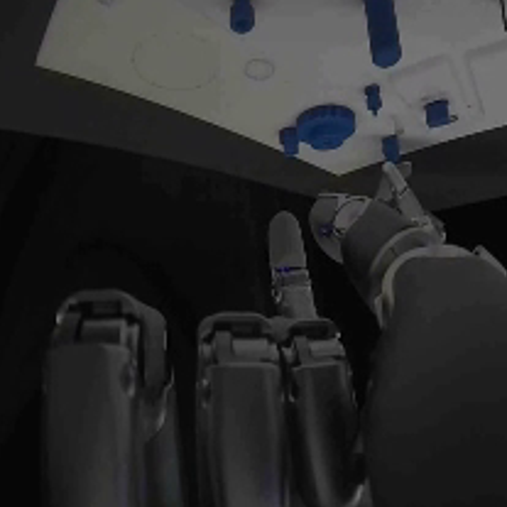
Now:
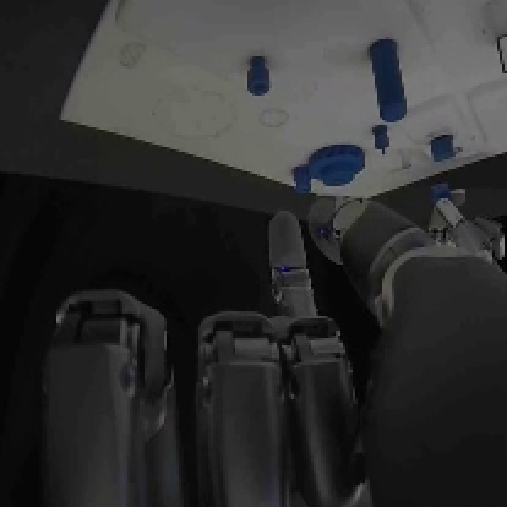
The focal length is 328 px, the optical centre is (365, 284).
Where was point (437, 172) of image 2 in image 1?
[431, 143]
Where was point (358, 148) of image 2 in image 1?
[349, 109]
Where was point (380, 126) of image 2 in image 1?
[373, 85]
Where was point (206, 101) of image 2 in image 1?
[189, 47]
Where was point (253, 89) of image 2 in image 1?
[236, 27]
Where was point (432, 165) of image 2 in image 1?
[426, 134]
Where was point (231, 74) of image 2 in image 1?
[213, 12]
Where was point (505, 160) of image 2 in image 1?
[502, 135]
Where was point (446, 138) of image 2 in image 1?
[442, 103]
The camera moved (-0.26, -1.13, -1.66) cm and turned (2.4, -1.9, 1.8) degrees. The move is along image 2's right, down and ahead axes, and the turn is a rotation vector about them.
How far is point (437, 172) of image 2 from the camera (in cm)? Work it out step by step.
In image 1: (431, 143)
Lens distortion: too large to triangulate
Depth by eye: about 43.7 cm
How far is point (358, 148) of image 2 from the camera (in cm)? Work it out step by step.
In image 1: (349, 109)
Lens distortion: too large to triangulate
Depth by eye: about 32.7 cm
